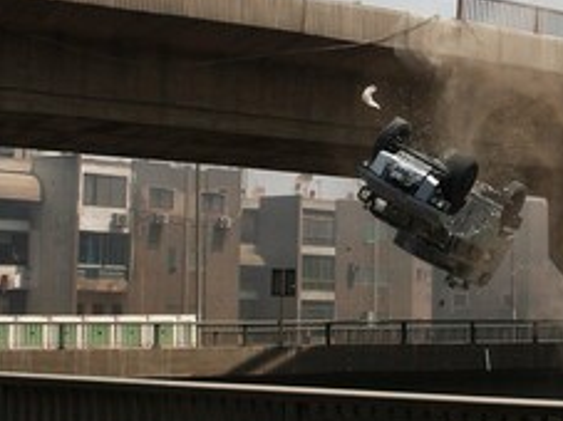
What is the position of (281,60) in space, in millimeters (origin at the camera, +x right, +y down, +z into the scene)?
(-5, -2860, 30489)

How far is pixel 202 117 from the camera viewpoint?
30.0m

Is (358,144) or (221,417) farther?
(358,144)

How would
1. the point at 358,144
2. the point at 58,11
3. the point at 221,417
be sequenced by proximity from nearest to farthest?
the point at 221,417, the point at 58,11, the point at 358,144

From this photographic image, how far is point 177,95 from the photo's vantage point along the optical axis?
2968 cm

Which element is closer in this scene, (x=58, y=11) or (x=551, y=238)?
(x=58, y=11)

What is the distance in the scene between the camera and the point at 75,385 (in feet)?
40.1

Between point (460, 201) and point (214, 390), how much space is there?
491 inches

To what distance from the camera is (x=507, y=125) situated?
32.8m

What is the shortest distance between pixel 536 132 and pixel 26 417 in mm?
22750

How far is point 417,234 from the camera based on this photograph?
78.4 ft

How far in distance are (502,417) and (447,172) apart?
44.7ft

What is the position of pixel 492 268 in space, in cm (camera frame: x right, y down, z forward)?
(330, 93, 2496)

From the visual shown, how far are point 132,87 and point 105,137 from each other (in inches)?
120

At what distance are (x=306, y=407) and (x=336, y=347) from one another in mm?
32717

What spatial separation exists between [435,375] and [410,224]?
2177cm

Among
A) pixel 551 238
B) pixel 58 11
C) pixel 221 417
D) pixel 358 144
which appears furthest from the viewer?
pixel 551 238

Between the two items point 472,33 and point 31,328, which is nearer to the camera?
point 472,33

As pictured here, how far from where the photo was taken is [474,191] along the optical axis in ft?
81.5

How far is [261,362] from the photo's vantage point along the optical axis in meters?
42.5

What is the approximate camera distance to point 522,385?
4704 cm

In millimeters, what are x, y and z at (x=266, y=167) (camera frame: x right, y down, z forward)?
(-333, -987, 36467)

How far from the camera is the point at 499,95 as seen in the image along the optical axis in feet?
106
